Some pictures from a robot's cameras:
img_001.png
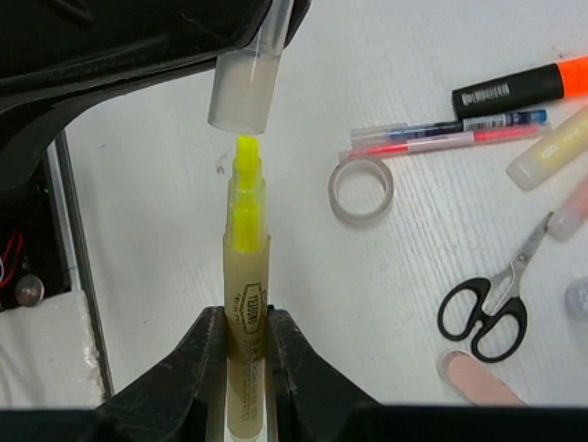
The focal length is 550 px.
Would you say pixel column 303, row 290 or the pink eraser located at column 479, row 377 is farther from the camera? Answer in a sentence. Given pixel column 303, row 290 and the pink eraser located at column 479, row 377, the farther one from the lens is pixel column 303, row 290.
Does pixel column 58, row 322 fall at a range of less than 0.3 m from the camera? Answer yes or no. No.
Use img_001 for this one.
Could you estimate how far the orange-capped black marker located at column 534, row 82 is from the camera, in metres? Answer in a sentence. The z-distance from the camera to the orange-capped black marker located at column 534, row 82 is 0.412 m.
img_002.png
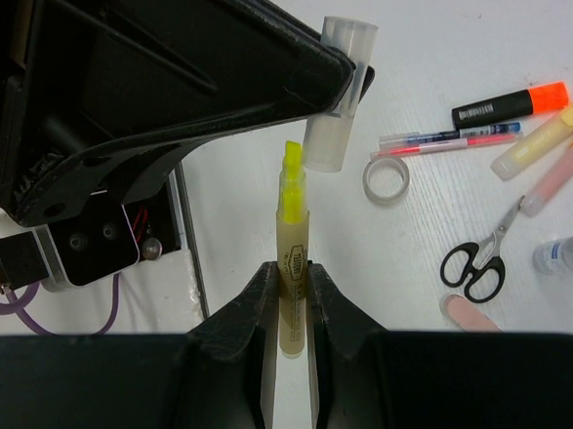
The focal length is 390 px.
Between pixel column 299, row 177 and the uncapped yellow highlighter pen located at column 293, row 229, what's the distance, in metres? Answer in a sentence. A straight line from pixel column 299, row 177 to the uncapped yellow highlighter pen located at column 293, row 229 would be 0.018 m long.
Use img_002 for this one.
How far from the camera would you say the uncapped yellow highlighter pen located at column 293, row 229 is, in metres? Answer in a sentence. The estimated depth of the uncapped yellow highlighter pen located at column 293, row 229 from the camera is 0.122 m.
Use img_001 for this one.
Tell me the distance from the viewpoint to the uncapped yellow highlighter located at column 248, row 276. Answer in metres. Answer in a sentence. The uncapped yellow highlighter located at column 248, row 276 appears at a camera distance of 0.124 m.
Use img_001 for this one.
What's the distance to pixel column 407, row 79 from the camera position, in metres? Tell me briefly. The depth at pixel column 407, row 79 is 0.445 m.
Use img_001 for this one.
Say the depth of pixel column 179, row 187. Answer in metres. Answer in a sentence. Measured from the camera, pixel column 179, row 187 is 0.466 m away.
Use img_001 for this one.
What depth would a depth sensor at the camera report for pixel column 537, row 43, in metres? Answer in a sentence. By my estimate, pixel column 537, row 43 is 0.431 m from the camera.
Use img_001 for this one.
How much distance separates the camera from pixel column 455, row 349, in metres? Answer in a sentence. The camera is separated from pixel column 455, row 349 by 0.401 m.
